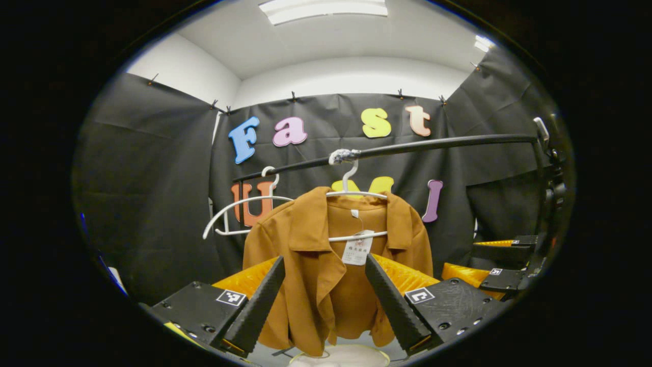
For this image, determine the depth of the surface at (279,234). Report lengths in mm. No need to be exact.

249 millimetres

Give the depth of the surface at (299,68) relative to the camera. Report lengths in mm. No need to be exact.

1477 millimetres

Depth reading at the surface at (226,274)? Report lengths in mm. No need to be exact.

742 millimetres

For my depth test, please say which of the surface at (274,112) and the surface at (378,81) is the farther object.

The surface at (378,81)

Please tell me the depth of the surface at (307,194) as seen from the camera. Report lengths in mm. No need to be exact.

275 millimetres

